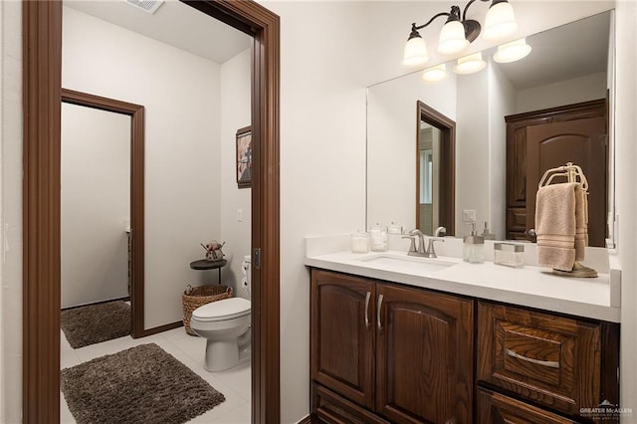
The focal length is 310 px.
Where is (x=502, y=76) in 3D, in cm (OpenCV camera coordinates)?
(92, -68, 155)

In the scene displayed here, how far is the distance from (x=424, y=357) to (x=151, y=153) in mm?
2739

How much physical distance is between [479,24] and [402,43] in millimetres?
437

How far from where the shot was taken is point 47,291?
2.87 ft

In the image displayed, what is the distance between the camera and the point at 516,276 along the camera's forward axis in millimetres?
1220

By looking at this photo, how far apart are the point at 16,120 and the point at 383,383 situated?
155 cm

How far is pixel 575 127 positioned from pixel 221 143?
114 inches

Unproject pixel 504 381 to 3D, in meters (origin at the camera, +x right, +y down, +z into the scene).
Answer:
(0.61, 0.56, 1.02)

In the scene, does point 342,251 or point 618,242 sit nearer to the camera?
point 618,242

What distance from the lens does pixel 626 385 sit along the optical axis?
69 centimetres

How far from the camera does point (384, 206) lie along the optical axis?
2.01m

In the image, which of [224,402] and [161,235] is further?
[161,235]

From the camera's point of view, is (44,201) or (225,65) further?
(225,65)

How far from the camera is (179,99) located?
300cm

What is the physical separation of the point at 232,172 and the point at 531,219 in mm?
2545

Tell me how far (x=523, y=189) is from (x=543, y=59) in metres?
0.61

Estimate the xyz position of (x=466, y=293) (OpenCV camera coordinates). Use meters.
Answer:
(0.52, 0.29, 1.09)

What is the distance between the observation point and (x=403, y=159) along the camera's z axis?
1.95 meters

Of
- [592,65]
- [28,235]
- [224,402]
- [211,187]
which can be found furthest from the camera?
[211,187]

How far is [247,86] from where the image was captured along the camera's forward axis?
2953 mm

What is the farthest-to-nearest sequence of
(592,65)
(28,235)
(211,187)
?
(211,187) → (592,65) → (28,235)

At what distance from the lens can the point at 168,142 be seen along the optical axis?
2.93 m

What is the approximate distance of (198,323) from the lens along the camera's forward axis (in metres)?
2.13
